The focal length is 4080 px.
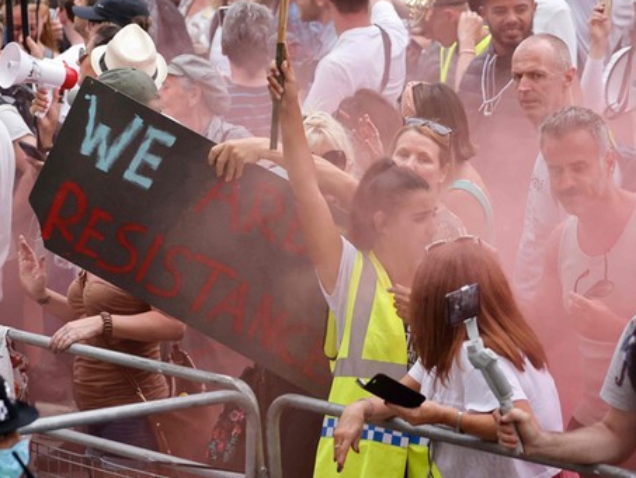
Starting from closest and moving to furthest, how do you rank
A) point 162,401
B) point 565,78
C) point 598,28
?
point 162,401
point 565,78
point 598,28

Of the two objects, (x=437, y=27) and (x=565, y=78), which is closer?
(x=565, y=78)

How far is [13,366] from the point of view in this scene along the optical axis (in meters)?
14.5

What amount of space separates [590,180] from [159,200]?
1.42 m

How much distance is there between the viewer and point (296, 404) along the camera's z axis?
472 inches

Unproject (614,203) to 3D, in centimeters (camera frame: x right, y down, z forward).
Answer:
(96, -12, 1330)

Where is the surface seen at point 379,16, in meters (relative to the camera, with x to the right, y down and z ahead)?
(0.30, -1.08, 19.89)

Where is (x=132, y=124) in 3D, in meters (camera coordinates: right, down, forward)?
(-0.61, -0.38, 13.53)

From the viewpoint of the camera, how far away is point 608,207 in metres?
13.3

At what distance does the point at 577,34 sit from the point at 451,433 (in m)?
9.98

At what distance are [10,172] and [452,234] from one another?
158 inches

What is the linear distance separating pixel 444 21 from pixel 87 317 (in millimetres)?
5284

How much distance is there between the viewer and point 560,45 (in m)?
15.7

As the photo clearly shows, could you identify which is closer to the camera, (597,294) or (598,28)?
(597,294)

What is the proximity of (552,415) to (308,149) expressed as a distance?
180 cm

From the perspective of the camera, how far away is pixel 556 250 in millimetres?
13986

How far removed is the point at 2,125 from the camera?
54.7 ft

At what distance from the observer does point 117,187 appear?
44.5 feet

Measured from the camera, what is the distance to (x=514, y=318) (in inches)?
455

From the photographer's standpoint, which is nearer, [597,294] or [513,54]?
[597,294]

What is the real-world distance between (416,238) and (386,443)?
28.5 inches

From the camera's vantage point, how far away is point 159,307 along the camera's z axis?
531 inches

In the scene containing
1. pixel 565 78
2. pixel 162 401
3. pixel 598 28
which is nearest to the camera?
pixel 162 401
